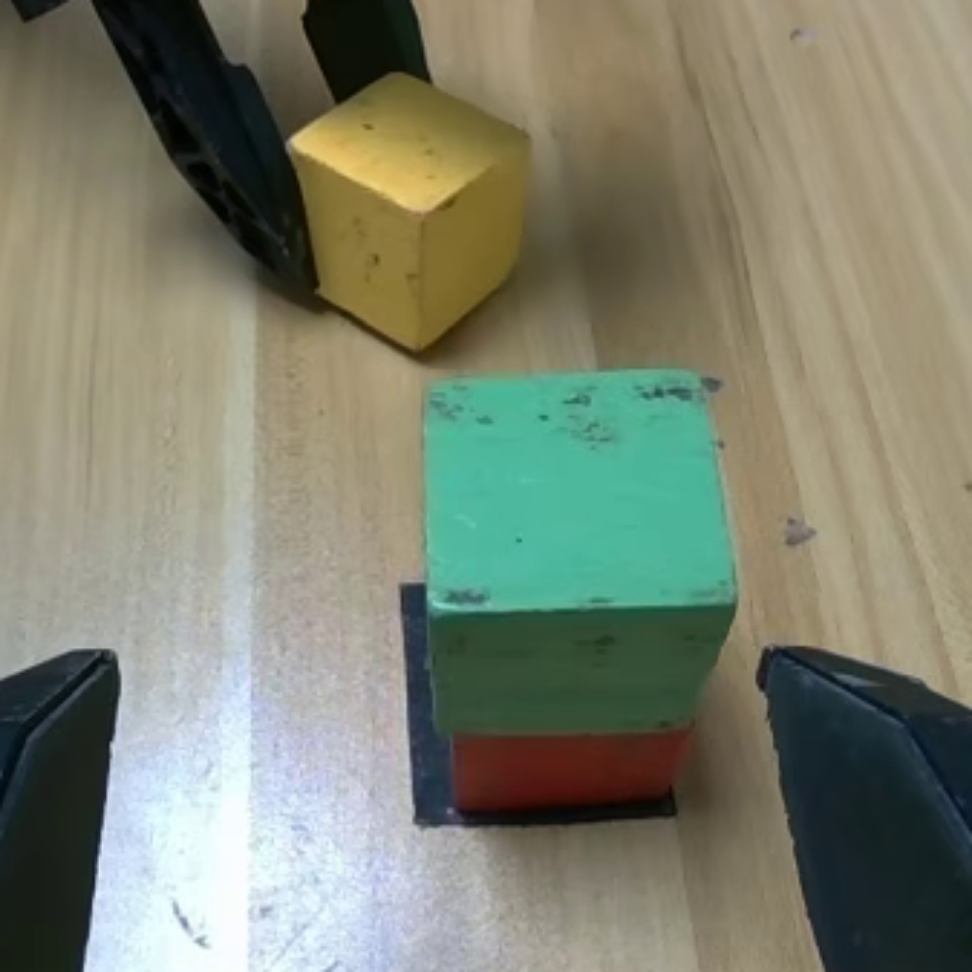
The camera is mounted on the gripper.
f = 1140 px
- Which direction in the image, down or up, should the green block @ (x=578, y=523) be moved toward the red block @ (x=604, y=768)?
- Down.
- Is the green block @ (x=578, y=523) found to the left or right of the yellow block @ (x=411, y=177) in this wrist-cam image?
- Right.
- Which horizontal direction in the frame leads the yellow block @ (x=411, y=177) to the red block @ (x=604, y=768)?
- Right.
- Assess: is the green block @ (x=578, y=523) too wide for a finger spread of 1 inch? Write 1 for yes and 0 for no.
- 1
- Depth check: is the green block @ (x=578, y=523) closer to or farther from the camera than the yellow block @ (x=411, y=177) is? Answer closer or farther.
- Closer.
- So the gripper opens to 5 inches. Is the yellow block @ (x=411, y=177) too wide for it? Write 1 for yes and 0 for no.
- 0
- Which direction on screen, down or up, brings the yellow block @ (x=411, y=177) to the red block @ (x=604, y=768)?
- Down.
